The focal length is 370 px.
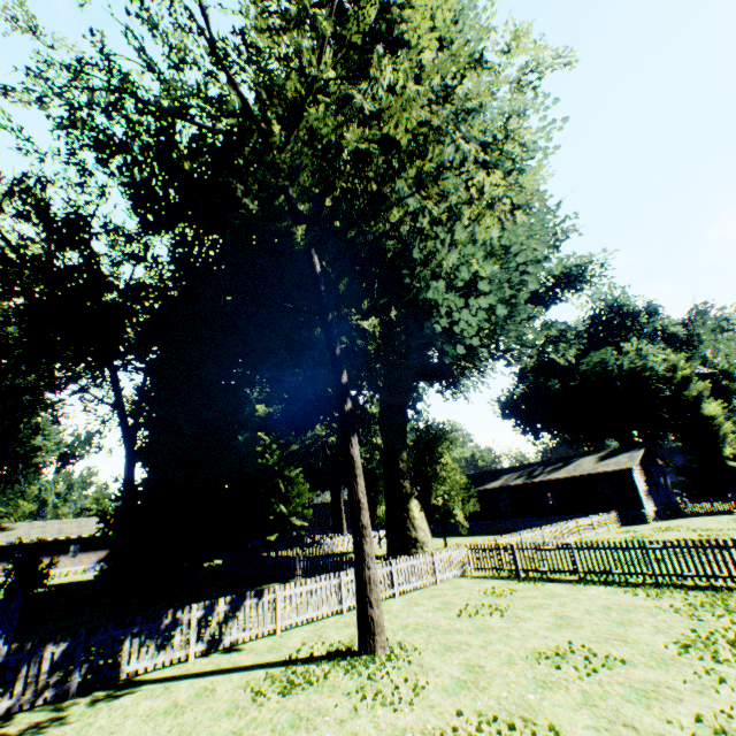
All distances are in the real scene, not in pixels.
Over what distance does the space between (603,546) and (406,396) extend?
53.5 ft

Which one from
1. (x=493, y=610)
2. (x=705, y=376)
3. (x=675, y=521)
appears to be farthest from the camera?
(x=705, y=376)

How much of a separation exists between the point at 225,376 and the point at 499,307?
57.7ft

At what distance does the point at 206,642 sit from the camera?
10.2 metres

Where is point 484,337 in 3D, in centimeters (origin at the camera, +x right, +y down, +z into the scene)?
(715, -187, 2253)

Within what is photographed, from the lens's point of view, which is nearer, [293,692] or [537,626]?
[293,692]

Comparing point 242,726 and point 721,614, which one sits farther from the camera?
point 721,614

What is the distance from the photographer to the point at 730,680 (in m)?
5.96

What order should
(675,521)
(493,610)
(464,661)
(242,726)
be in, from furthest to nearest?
(675,521) → (493,610) → (464,661) → (242,726)

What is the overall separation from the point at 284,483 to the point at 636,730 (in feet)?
159

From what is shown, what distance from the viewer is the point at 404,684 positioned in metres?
7.08

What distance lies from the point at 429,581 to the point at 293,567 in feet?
33.2

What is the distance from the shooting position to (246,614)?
36.1ft

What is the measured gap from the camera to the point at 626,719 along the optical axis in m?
5.27

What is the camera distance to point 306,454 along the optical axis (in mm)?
57969

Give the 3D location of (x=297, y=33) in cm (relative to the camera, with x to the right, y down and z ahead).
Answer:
(-189, -892, 982)

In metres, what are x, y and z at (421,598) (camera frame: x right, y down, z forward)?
(1.99, 8.60, 13.72)

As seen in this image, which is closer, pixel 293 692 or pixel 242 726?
pixel 242 726

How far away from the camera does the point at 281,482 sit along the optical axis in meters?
49.1

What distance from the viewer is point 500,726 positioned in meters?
5.45

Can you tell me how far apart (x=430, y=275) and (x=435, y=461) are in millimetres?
11249

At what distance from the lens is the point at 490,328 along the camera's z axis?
22656 millimetres

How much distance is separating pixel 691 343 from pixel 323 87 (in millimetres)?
61467
